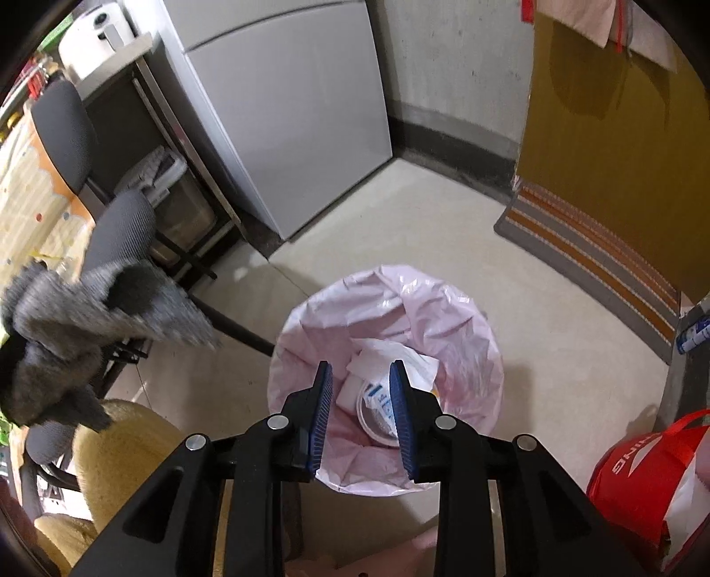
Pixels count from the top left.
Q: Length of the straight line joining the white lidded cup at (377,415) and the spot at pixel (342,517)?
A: About 24.7 centimetres.
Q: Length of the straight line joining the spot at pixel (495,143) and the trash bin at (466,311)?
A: About 66.1 centimetres.
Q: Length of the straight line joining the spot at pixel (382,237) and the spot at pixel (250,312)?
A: About 41.9 centimetres.
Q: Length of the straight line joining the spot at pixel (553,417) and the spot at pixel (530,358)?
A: About 14.8 centimetres.
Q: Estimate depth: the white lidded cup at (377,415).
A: About 45.1 centimetres.
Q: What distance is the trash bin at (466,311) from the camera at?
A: About 30.3 centimetres.
